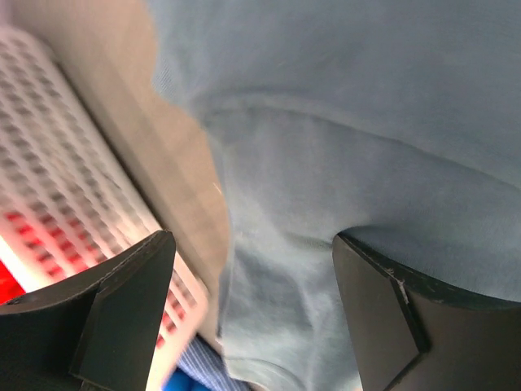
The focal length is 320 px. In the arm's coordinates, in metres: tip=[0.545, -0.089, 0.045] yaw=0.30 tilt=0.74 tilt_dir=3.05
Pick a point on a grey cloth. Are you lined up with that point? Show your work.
Grey cloth: at (364, 117)
Going straight down, the gripper lands at: (266, 226)
Gap right in the picture: about 0.033 m
Gap up in the picture: about 0.061 m
Picture right, in the arm's axes = (cos(yaw), sin(yaw)) = (cos(0.30), sin(0.30)) = (0.955, 0.296)
Picture up, in the arm's axes = (-sin(yaw), cos(yaw)) = (-0.296, 0.955)
Move = gap right * picture right + gap up * picture up = 0.033 * (0.955, 0.296) + 0.061 * (-0.296, 0.955) = (0.013, 0.068) m
Target = tip + move = (0.545, -0.089) + (0.013, 0.068) = (0.558, -0.021) m
Length of the move = sqrt(0.013^2 + 0.068^2) = 0.069 m
Lined up (within 0.02 m)? 0.069 >= 0.02, so no
